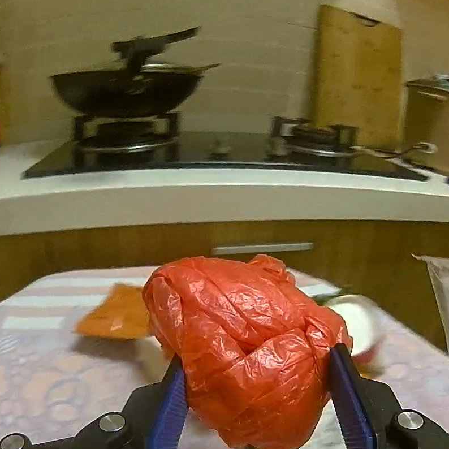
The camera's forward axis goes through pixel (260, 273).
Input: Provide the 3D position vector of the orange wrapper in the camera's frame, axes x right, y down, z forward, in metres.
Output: [-0.139, 0.045, 0.308]
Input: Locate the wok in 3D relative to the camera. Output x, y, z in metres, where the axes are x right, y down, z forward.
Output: [-0.220, -0.292, 0.483]
